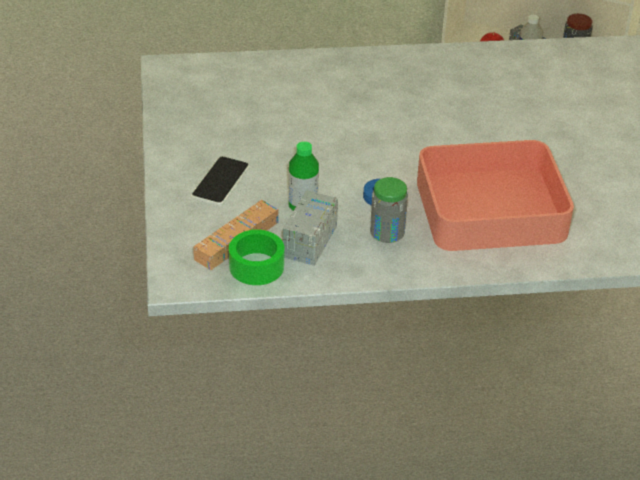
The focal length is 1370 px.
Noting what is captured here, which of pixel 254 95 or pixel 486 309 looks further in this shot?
pixel 486 309

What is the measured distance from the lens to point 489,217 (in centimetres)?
266.9

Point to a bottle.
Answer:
(302, 174)

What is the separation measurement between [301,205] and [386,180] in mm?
166

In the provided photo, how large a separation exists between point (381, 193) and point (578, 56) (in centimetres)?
82.0

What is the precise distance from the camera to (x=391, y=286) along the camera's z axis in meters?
2.52

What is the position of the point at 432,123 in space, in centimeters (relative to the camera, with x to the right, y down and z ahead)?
(23.9, -24.7, 290.6)

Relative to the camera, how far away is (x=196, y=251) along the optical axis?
8.318 feet

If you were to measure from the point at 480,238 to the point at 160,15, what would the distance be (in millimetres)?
2446

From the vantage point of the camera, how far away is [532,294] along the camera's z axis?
12.181 feet

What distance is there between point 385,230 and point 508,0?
1.72 metres

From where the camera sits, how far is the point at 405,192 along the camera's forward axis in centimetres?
254.4

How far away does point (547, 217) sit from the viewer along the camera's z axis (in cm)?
257.2

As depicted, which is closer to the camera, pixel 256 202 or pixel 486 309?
pixel 256 202

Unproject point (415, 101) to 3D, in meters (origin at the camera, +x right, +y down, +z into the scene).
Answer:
(0.207, -0.300, 2.966)

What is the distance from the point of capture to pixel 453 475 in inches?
127.15

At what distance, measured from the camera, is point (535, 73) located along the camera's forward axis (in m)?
3.06

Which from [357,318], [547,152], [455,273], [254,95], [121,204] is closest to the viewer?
[455,273]
